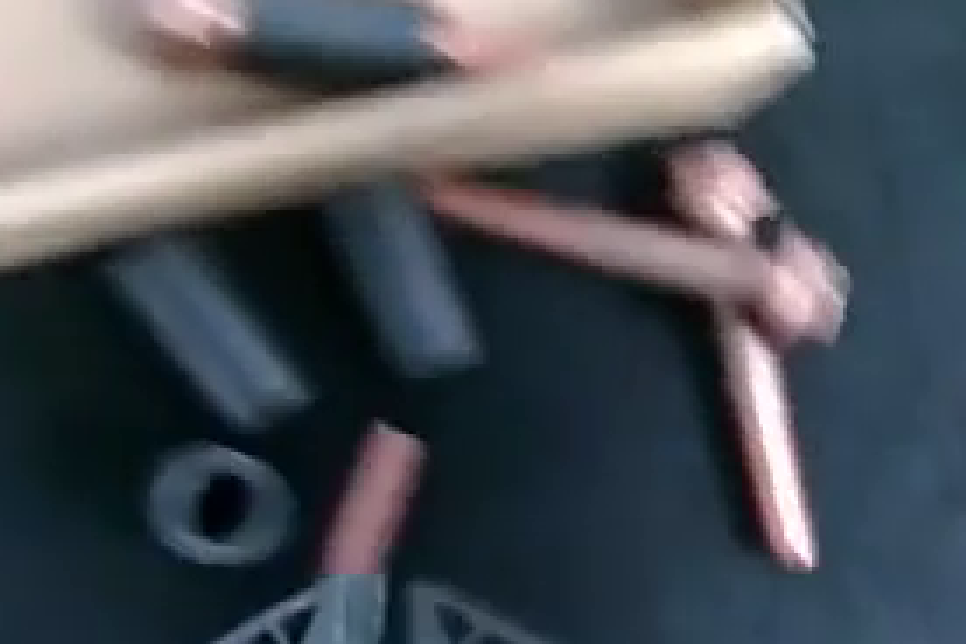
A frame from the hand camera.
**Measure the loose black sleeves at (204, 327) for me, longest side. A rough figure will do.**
About 4 centimeters, I think.

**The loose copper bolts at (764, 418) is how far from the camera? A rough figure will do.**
Maybe 29 centimeters.

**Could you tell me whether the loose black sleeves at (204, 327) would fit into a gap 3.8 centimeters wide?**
yes

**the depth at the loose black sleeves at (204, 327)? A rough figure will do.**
26 centimeters or so.

